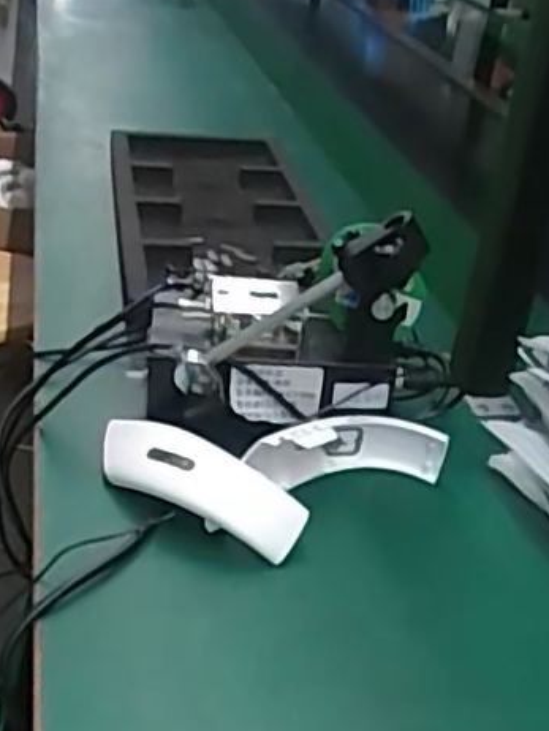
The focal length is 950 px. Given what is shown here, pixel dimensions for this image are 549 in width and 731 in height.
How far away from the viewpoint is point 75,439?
2.373 feet

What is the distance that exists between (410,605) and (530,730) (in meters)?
0.104

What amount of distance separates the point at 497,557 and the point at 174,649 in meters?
0.231

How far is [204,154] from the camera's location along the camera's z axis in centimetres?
121.3

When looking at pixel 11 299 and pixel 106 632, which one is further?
pixel 11 299

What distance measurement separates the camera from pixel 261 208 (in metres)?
1.098

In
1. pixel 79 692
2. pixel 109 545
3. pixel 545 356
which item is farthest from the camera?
pixel 545 356

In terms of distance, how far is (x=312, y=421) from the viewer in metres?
0.685

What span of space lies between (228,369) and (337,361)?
0.082 metres

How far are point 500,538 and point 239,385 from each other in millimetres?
218

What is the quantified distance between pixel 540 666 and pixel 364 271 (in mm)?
280

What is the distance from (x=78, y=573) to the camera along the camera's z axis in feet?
1.966

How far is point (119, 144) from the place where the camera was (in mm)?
1162

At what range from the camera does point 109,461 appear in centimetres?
67.2

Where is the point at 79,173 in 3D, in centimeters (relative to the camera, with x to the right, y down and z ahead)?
(-24.0, -23.8, 119.6)

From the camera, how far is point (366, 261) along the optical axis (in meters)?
0.645

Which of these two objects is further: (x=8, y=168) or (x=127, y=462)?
(x=8, y=168)

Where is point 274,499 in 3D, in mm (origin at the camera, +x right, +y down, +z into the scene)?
(0, 88, 627)

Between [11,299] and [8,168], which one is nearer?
[11,299]

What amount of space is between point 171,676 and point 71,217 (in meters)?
0.659

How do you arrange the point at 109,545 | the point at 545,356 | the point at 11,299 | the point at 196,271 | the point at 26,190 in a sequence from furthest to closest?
the point at 26,190, the point at 11,299, the point at 196,271, the point at 545,356, the point at 109,545

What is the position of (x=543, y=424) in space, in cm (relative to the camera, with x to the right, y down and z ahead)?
(19.9, 4.4, 69.4)

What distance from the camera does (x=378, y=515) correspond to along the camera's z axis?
2.224 feet
